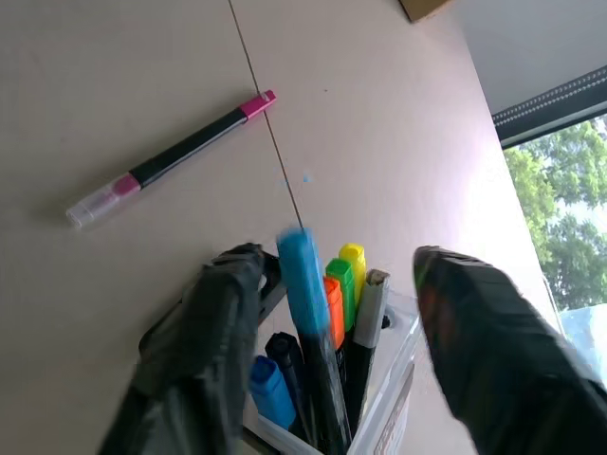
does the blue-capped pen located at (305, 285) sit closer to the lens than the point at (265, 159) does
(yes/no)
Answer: yes
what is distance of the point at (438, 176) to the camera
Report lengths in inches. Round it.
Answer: Its depth is about 16 in.
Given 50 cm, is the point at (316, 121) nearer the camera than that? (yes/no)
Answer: yes
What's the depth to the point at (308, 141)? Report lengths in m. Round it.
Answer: It's 0.28 m away.
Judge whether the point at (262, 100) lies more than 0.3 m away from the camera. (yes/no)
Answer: no
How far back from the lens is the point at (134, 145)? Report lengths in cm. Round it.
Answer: The depth is 20 cm.
